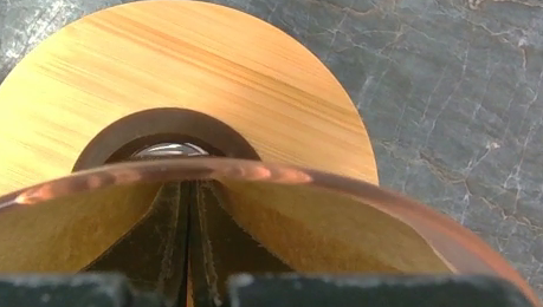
**Camera-to-surface at (209,12) range, in centimetres?**
The camera is 13.5 cm from the surface at (209,12).

**Of the surface at (505,171) and the surface at (200,15), which lies nearer to the camera?**
That would be the surface at (200,15).

**How far does the camera sit from the surface at (243,103), in centimetres?**
It's 14.1 cm away.

